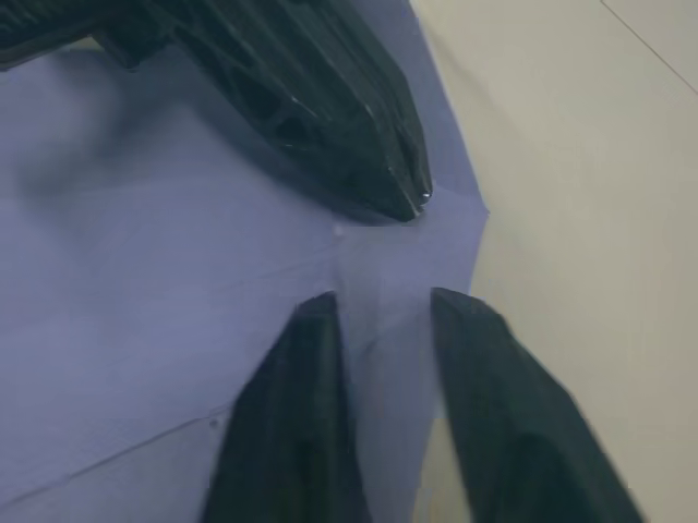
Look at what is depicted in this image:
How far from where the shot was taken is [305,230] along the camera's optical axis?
0.359ft

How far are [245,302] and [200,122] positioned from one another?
0.054 meters

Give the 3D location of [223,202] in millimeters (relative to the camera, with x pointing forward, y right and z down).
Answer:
(109, -32, -14)

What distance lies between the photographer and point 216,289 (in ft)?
0.323

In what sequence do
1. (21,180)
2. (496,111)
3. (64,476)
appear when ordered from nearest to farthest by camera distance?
(64,476) < (21,180) < (496,111)

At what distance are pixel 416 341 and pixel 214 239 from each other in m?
0.054

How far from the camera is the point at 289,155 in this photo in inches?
3.81

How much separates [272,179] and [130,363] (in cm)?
5.6

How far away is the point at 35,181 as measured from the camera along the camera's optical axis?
10.2cm

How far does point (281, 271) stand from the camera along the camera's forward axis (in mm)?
103

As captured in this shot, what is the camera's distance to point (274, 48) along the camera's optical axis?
0.274ft

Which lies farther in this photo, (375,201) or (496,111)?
(496,111)

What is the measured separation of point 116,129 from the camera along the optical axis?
0.365ft

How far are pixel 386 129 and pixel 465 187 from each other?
5.3 centimetres

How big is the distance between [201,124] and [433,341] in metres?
0.084

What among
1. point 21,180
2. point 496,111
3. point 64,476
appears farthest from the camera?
point 496,111

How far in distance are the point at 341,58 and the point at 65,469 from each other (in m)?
0.091

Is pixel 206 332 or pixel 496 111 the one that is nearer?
pixel 206 332

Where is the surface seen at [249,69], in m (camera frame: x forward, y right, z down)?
(0.085, -0.020, -0.038)

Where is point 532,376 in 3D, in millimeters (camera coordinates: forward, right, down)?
(67, 29, 19)

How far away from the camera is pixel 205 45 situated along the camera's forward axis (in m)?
0.086

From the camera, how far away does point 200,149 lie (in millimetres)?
114

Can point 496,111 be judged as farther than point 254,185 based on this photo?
Yes
